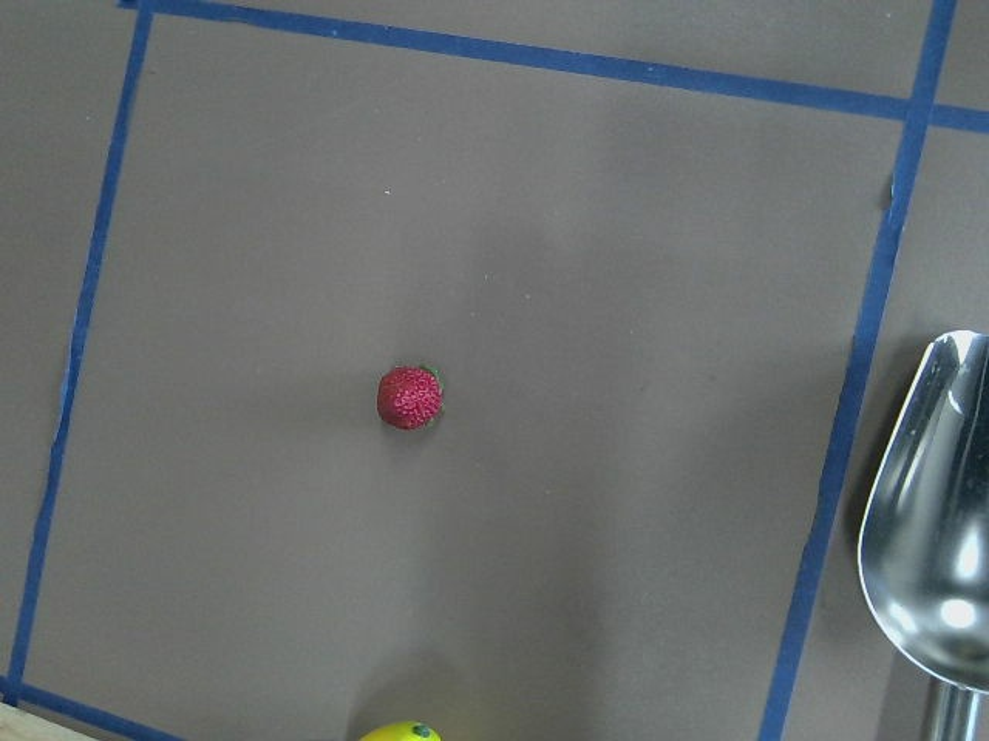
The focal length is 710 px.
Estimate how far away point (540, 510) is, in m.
0.354
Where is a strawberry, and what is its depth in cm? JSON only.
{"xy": [410, 392], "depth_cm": 33.7}
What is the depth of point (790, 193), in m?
0.333
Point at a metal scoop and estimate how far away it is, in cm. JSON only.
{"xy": [924, 525], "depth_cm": 30.7}
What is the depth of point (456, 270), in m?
0.361
